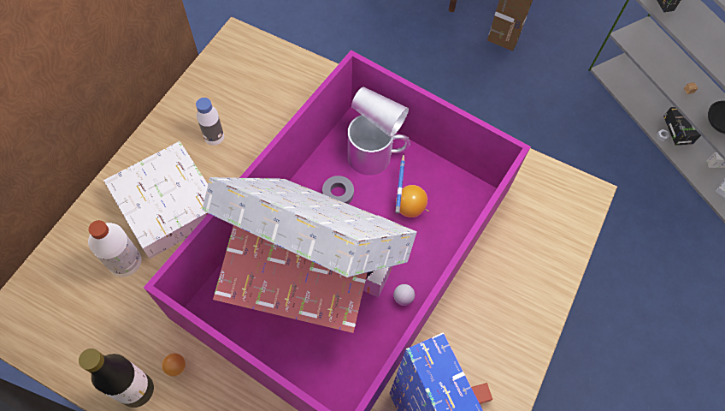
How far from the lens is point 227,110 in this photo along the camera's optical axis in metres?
1.37

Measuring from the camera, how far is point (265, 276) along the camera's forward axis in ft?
3.43

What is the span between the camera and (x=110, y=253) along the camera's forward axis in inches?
42.97

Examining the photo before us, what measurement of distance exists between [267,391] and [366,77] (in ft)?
2.08

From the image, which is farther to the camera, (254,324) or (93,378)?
(254,324)

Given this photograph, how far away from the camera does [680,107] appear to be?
222.5cm

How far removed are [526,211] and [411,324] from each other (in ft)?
1.40

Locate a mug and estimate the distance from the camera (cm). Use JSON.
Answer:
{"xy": [370, 141], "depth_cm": 133.4}

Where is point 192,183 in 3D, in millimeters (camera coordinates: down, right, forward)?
(-43, -334, 1222)

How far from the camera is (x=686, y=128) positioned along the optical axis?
2359 mm

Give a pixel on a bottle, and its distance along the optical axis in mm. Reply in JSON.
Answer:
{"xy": [114, 248], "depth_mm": 1091}

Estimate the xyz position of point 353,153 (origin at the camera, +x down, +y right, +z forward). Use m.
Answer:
(-0.104, -0.018, 1.253)

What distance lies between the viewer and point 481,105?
246.8cm

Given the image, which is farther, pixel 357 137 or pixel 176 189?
pixel 357 137

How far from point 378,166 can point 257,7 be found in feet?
5.45

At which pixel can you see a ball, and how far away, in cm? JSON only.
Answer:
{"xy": [173, 364], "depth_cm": 107.5}

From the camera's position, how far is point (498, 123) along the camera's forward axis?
7.976 ft

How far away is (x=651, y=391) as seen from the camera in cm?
197.9

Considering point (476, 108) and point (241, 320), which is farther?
point (476, 108)

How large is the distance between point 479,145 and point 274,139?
39.8 centimetres
